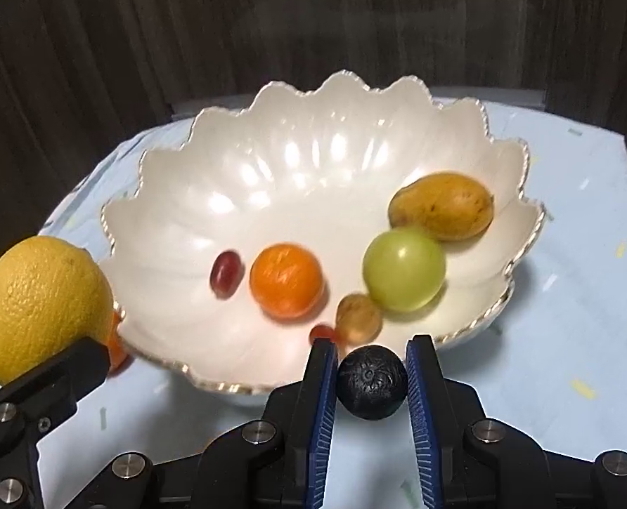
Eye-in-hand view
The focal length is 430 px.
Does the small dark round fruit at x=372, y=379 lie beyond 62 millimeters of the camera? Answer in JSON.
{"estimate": true}
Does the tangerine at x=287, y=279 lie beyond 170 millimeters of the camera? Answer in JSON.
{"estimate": true}
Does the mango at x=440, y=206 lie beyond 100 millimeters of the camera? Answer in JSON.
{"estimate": true}
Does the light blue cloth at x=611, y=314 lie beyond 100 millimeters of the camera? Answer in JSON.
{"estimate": true}
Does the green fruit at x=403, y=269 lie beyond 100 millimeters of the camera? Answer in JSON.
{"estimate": true}
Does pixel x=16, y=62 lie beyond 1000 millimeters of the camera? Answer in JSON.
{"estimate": false}
